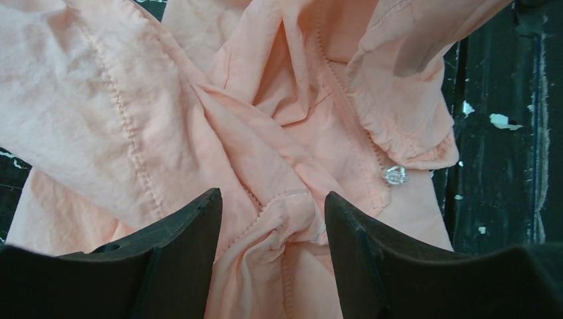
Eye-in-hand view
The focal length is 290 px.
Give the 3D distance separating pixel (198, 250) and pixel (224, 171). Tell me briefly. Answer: Around 67mm, point to point.
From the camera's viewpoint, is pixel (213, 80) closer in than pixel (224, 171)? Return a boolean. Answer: False
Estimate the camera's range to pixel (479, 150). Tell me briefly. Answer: It's roughly 226mm from the lens.
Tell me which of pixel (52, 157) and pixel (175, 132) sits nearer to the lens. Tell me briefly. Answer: Pixel (52, 157) sits closer.
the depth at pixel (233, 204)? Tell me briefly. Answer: 163mm, roughly.
